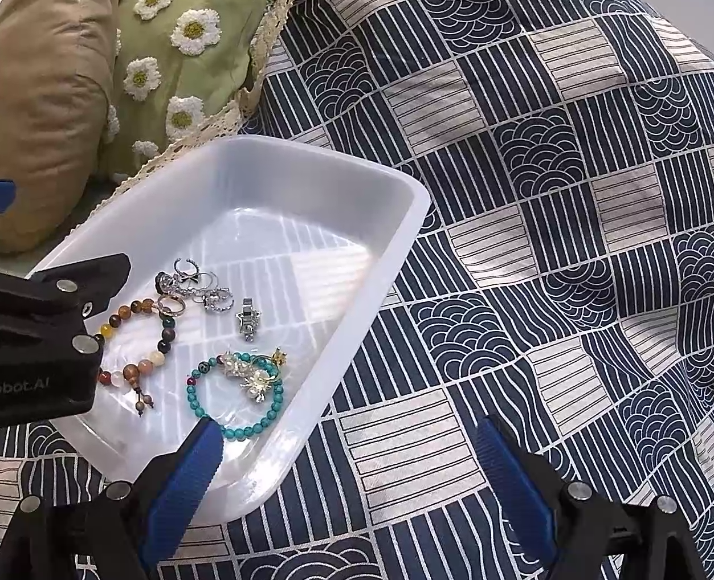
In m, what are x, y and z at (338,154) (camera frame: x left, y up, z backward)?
(0.015, 0.120, -0.294)

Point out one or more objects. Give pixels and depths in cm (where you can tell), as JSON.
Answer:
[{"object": "navy-and-white patterned bedspread", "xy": [576, 229], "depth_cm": 28.2}, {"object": "green daisy cushion", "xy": [164, 57], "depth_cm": 23.2}, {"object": "turquoise bead bracelet", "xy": [234, 431]}, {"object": "tan cushion", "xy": [47, 85]}, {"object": "translucent white plastic tray", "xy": [392, 262], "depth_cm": 20.2}, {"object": "brown-and-amber bead bracelet", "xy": [131, 318]}]

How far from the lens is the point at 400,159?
31.6 cm

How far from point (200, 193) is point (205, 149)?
0.140 feet

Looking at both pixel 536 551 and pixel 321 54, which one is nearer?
pixel 536 551

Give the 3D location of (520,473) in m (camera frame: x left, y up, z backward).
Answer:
(-0.044, -0.047, -0.076)

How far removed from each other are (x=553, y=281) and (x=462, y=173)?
0.135m

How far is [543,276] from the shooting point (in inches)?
12.09

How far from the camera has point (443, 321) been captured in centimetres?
26.5

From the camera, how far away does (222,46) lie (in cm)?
24.5

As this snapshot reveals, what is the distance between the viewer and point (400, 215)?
0.872ft

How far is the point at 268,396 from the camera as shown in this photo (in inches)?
8.02

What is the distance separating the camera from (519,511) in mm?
71

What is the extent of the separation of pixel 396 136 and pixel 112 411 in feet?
1.060

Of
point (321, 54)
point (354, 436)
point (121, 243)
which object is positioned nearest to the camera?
point (354, 436)

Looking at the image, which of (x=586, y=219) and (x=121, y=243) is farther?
(x=586, y=219)

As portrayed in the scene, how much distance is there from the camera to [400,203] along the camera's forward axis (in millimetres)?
270

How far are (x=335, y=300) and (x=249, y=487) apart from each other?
17.3 cm
